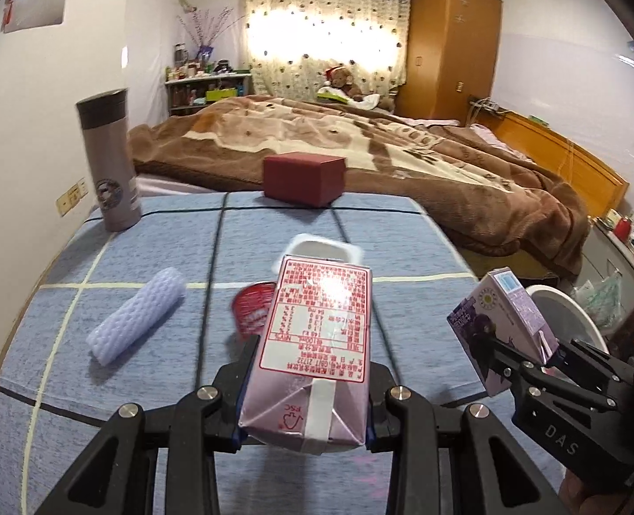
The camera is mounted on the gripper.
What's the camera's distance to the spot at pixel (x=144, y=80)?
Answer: 1.315 m.
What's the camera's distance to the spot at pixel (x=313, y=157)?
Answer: 0.378 m.
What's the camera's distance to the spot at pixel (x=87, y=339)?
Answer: 0.150 m.
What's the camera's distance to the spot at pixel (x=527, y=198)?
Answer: 0.743 m.
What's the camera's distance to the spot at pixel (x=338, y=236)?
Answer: 0.346 m.
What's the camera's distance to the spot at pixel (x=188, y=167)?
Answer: 0.524 m.
